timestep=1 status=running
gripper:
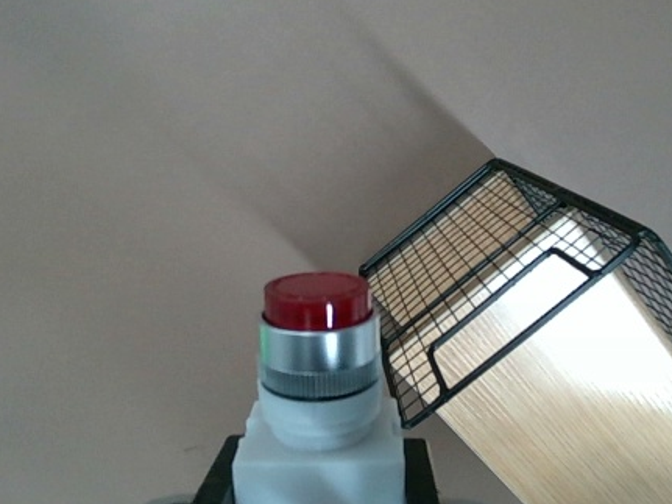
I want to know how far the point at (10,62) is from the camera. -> 48.2 cm.
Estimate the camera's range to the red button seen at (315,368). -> 12.9 cm.
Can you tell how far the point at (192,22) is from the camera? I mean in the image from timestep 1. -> 47.9 cm.
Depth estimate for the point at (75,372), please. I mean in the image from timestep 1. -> 55.6 cm.
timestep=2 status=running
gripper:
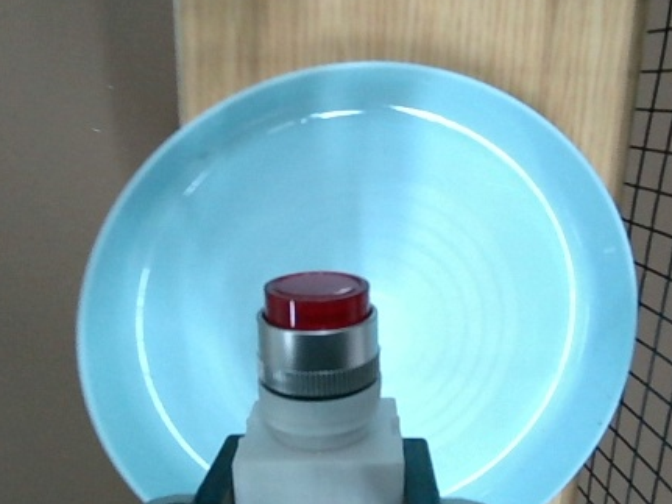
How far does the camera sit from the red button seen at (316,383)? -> 12.9 cm.
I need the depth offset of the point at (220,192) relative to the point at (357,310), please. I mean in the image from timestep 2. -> 6.4 cm.
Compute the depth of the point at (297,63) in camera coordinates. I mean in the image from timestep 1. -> 49.0 cm.
